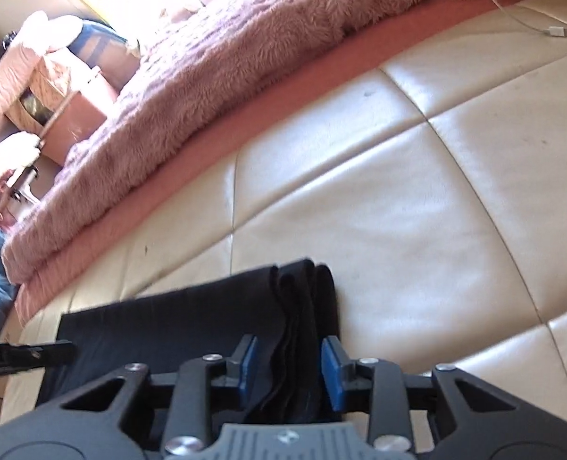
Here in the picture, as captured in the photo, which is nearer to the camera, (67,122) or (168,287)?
(168,287)

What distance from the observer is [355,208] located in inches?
9.25

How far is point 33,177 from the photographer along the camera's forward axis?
1.660 metres

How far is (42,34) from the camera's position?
1.364m

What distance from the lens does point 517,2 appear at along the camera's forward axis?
27.1 cm

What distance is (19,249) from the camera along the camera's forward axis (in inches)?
26.86

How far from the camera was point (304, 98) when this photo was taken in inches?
15.22

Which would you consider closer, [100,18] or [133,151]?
[133,151]

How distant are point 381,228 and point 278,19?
0.341 meters

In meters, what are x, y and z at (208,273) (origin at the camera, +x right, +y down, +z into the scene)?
(-0.066, 0.037, 0.297)

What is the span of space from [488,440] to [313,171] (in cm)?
25.9

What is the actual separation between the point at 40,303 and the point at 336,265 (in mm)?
806

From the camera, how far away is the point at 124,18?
5.881ft

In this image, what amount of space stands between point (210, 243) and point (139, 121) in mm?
309

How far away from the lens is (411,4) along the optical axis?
1.168 feet

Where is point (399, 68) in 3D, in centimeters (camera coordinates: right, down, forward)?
(11.5, -16.5, 30.9)

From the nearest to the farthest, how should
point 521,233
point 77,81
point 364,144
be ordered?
point 521,233
point 364,144
point 77,81
